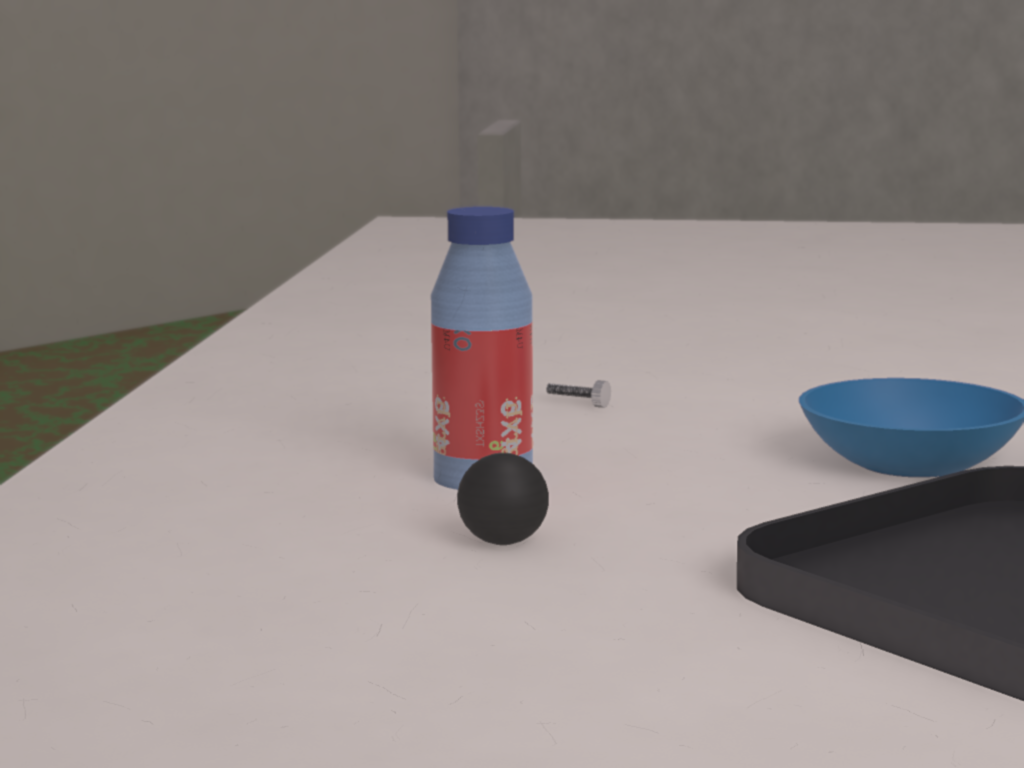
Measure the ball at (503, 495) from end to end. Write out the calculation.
Real size ≈ 3.7 cm
Endpoints: (503, 452), (503, 544)
Size in the image = 544 − 452 = 92 px
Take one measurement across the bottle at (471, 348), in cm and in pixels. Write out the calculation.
Real size ≈ 4.5 cm
Endpoints: (431, 348), (532, 348)
Size in the image = 532 − 431 = 101 px
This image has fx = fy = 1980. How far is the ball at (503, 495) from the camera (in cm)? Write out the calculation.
Distance from the camera = focal length × real size ÷ size in the image = 1980 × 3.7 ÷ 92 = 79.6 cm
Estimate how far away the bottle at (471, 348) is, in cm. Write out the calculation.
Distance from the camera = focal length × real size ÷ size in the image = 1980 × 4.5 ÷ 101 = 88.2 cm
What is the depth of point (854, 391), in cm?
97.2
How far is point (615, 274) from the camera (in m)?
1.454
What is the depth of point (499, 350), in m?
0.881
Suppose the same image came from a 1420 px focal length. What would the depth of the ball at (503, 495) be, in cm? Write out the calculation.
Distance from the camera = focal length × real size ÷ size in the image = 1420 × 3.7 ÷ 92 = 57.1 cm
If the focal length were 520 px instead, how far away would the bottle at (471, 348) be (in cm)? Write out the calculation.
Distance from the camera = focal length × real size ÷ size in the image = 520 × 4.5 ÷ 101 = 23.2 cm
